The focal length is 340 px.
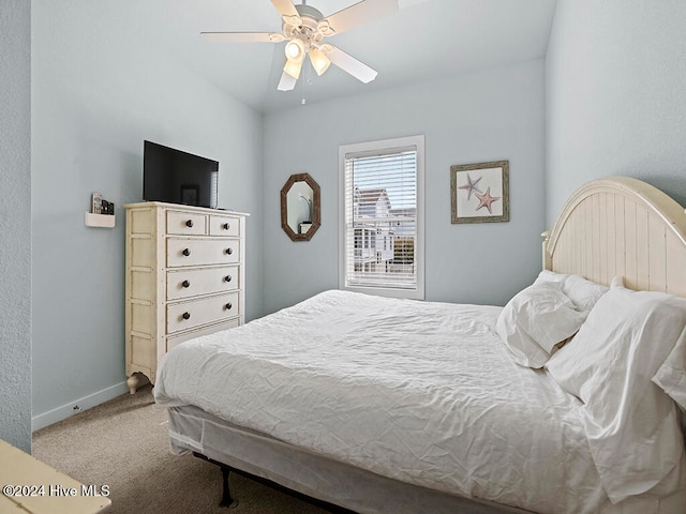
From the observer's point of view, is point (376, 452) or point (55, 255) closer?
point (376, 452)

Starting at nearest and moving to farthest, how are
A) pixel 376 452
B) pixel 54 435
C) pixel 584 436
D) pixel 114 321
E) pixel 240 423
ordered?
pixel 584 436 → pixel 376 452 → pixel 240 423 → pixel 54 435 → pixel 114 321

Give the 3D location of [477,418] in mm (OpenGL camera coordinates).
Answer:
(379, -455, -972)

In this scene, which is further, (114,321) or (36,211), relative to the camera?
(114,321)

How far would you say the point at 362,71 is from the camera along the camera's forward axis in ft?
7.77

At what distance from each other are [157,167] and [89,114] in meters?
0.53

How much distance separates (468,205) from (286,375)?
2.56 meters

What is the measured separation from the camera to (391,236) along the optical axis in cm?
364

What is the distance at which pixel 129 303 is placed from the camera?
263 cm

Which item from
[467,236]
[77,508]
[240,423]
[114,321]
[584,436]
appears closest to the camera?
[77,508]

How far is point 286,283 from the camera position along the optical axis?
4082 mm

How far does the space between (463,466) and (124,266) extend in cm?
270

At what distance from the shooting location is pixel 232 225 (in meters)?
3.12

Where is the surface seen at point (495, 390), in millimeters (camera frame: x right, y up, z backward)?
(483, -422, -1090)

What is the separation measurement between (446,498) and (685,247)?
0.95 m

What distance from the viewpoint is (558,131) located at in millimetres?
2416

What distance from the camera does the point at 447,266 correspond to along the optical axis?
11.0 ft

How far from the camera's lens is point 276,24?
302 cm

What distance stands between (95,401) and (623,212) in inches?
128

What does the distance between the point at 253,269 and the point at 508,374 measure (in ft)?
10.8

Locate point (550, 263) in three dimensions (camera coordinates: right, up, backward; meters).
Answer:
(1.41, -0.05, -2.34)

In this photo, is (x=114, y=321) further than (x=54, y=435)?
Yes

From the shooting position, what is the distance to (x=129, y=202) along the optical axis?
271cm
